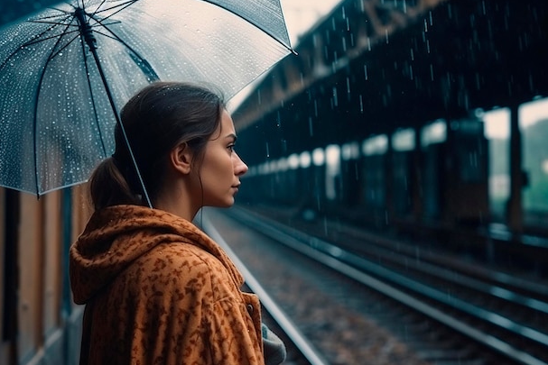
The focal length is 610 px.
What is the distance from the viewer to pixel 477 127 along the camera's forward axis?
14363mm

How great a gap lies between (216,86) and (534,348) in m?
5.89

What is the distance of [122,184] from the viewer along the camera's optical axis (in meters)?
1.43

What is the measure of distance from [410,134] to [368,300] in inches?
441

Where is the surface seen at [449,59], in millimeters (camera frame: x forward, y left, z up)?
(9943, -2828, 1982)

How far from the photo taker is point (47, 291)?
5.10 metres

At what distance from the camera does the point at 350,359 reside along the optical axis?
617cm

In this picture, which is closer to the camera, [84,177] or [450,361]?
[84,177]

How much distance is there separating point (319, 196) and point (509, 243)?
16770 millimetres

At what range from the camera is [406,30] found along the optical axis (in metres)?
8.89

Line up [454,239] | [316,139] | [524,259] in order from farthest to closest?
[316,139]
[454,239]
[524,259]

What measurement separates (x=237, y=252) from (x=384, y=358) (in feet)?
32.6

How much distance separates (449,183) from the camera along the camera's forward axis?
1541 cm

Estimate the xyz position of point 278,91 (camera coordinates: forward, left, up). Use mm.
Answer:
(25835, -189, 3829)

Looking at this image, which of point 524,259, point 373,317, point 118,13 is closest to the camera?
point 118,13

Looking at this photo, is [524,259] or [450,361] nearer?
[450,361]

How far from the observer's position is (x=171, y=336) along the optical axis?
3.87 feet

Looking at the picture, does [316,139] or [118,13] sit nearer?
[118,13]

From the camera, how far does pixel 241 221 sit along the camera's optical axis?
27.7 meters

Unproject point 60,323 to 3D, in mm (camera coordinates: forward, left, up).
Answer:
(5554, 1935, -1274)

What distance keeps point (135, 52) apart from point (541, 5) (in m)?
6.53

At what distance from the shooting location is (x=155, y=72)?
6.69ft

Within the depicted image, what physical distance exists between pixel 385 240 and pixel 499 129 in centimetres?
444
